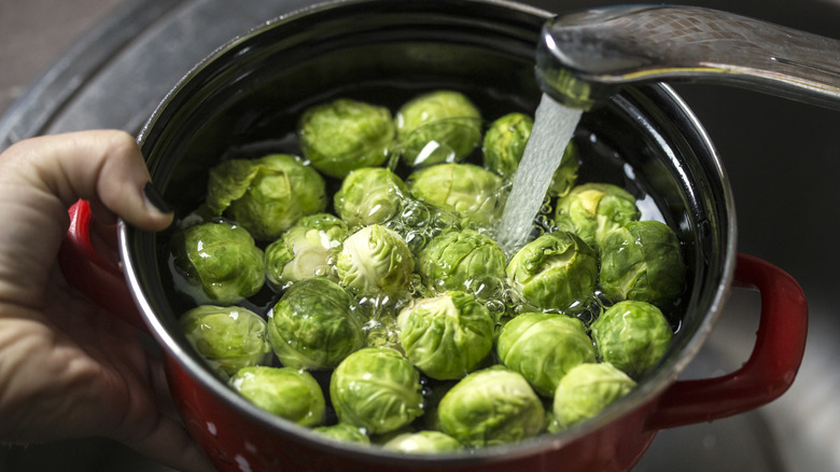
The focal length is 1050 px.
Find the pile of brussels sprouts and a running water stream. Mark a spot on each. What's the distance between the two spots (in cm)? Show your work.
Pile of brussels sprouts: pixel (423, 280), depth ~ 40.4 cm
Running water stream: pixel (535, 171), depth ~ 40.2 cm
Gap in the image plane ~ 6.0 cm
Depth gap = 40.4 - 40.2 = 0.2 cm
Distance = sqrt(gap in the image plane**2 + depth gap**2) = sqrt(6.0**2 + 0.2**2) = 6.0 cm
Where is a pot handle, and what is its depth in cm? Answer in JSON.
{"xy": [761, 360], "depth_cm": 35.6}
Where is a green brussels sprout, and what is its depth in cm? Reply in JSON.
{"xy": [265, 193], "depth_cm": 41.1}
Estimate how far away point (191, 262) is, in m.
0.39
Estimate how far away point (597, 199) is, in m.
0.41
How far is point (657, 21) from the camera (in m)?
0.35
